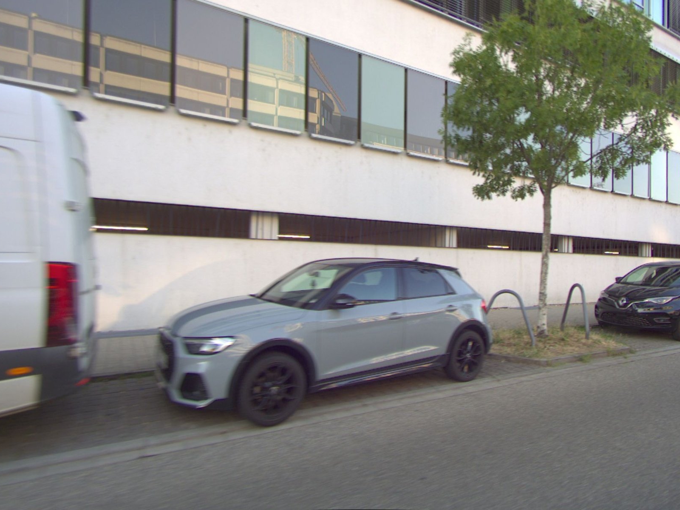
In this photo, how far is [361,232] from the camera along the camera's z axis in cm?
1598

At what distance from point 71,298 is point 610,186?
1763 cm

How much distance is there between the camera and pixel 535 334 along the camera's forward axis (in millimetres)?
7042

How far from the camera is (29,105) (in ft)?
10.3

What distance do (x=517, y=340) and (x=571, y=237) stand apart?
40.8 ft

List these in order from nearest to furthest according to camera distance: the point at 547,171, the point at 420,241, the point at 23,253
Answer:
the point at 23,253 → the point at 547,171 → the point at 420,241

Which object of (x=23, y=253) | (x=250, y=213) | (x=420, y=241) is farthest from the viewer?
(x=420, y=241)

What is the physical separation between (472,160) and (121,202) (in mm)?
7276

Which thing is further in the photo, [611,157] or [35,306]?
[611,157]

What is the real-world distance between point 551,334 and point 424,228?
5.99 meters

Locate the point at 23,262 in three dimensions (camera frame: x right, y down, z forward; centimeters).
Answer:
(-214, 5, 298)

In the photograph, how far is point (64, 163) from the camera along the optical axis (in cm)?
328

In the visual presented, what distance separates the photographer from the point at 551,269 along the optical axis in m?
13.9

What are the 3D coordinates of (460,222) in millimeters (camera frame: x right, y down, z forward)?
(3467, -901, 11834)

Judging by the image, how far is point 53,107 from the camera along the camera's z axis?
3.29 metres

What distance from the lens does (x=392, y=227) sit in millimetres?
13768

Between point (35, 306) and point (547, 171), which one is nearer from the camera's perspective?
point (35, 306)

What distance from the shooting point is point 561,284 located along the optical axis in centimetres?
1405

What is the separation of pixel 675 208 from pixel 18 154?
22772 mm

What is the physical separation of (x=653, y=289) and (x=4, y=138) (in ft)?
33.7

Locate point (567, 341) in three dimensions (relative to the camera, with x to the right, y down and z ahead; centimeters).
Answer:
(377, 137, 669)

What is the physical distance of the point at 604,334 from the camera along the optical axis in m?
7.99

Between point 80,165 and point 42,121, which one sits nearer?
point 42,121
